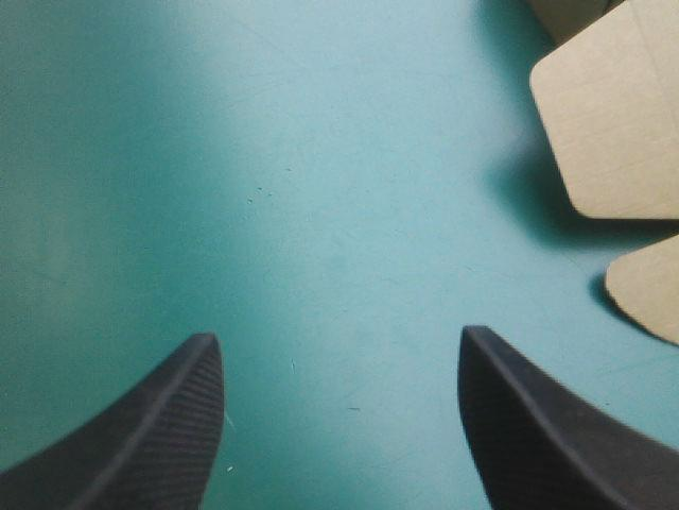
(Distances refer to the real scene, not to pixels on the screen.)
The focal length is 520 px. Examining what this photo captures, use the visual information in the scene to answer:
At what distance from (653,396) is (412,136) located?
0.25 m

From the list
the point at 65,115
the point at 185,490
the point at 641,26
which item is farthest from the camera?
the point at 65,115

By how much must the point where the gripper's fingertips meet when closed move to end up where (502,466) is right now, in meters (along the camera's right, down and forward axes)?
(0.028, 0.011, -0.025)

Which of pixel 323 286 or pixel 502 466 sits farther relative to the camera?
pixel 323 286

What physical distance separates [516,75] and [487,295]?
20.1cm

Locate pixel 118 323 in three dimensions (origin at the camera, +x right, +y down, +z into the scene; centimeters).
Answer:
(-15.6, 6.8, 38.2)

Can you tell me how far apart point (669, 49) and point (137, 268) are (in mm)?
387

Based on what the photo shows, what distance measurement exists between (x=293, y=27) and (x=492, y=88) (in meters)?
0.19

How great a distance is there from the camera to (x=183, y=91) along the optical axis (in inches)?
18.22

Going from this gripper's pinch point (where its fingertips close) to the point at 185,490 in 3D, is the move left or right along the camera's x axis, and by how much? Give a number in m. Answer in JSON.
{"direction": "left", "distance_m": 0.028}

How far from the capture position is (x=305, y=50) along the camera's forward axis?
1.560 ft

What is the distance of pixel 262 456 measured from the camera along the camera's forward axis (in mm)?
342

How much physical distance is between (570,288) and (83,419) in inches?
13.66

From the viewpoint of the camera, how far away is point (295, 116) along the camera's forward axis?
1.469ft

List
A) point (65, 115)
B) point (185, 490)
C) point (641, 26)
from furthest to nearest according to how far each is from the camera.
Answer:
point (65, 115)
point (641, 26)
point (185, 490)

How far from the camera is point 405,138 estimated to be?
43.4 centimetres

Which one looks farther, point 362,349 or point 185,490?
point 362,349

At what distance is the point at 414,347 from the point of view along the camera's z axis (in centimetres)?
36.5

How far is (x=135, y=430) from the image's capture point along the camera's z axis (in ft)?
0.26

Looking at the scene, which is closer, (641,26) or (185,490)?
(185,490)

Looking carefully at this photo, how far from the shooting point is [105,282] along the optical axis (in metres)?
0.40

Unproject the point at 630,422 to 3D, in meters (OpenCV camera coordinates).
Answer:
(0.189, 0.124, 0.339)

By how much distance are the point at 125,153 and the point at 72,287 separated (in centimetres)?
11.8

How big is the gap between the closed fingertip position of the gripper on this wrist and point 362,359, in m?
0.25

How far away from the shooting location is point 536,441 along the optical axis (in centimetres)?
7.9

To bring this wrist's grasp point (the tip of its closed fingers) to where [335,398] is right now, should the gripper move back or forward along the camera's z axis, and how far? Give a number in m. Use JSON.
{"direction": "forward", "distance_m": 0.234}

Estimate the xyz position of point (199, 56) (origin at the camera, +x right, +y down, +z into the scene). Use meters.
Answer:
(-0.122, -0.156, 0.477)
